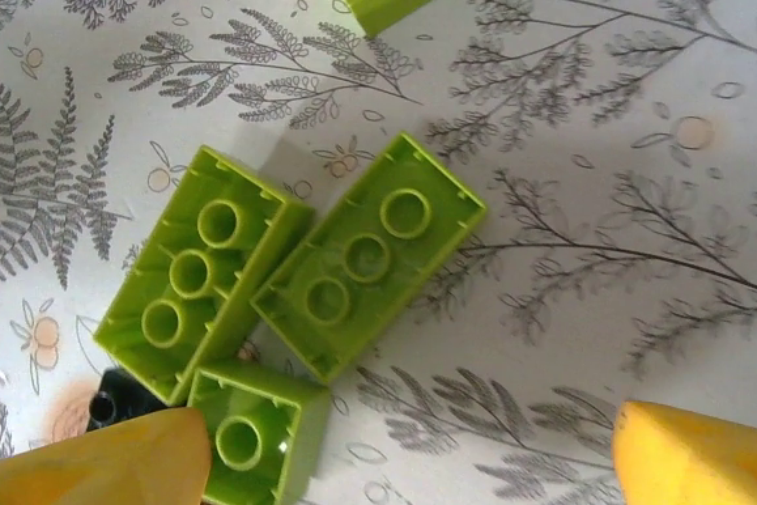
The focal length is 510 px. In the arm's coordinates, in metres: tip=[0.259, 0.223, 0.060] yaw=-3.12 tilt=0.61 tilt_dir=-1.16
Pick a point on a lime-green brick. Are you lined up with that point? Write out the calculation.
Lime-green brick: at (266, 415)
Going straight down, the gripper lands at: (455, 388)
Error right in the picture ≈ -0.046 m
Error up in the picture ≈ -0.005 m
Picture right, in the arm's axes = (cos(yaw), sin(yaw)) = (cos(-3.12), sin(-3.12)) = (-1.000, -0.022)
Picture up, in the arm's axes = (-sin(yaw), cos(yaw)) = (0.022, -1.000)
Move = error right * picture right + error up * picture up = -0.046 * (-1.000, -0.022) + (-0.005) * (0.022, -1.000) = (0.046, 0.006) m
Target = tip + move = (0.259, 0.223) + (0.046, 0.006) = (0.305, 0.229) m
Length of the move = sqrt(0.046^2 + 0.006^2) = 0.046 m
Lined up (within 0.02 m)? 0.046 >= 0.02, so no
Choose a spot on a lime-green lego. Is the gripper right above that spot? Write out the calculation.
Lime-green lego: at (365, 261)
Going straight down, the gripper lands at: (455, 388)
Error right in the picture ≈ -0.021 m
Error up in the picture ≈ 0.035 m
Picture right, in the arm's axes = (cos(yaw), sin(yaw)) = (cos(-3.12), sin(-3.12)) = (-1.000, -0.022)
Picture up, in the arm's axes = (-sin(yaw), cos(yaw)) = (0.022, -1.000)
Move = error right * picture right + error up * picture up = -0.021 * (-1.000, -0.022) + 0.035 * (0.022, -1.000) = (0.022, -0.035) m
Target = tip + move = (0.259, 0.223) + (0.022, -0.035) = (0.281, 0.188) m
Length of the move = sqrt(0.022^2 + (-0.035)^2) = 0.041 m
Lined up (within 0.02 m)? 0.041 >= 0.02, so no
